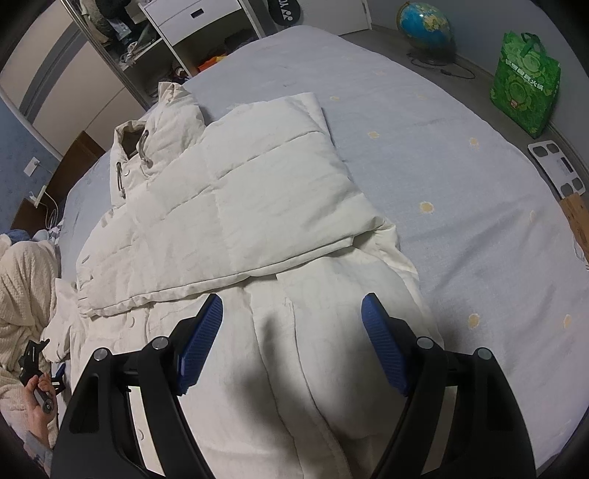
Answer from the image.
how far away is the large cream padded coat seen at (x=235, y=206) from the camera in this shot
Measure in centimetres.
18.0 centimeters
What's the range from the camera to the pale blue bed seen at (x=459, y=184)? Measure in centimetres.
16.3 centimeters
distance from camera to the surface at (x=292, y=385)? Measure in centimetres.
11.0 centimeters
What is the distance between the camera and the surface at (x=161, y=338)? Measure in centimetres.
7.1 centimeters
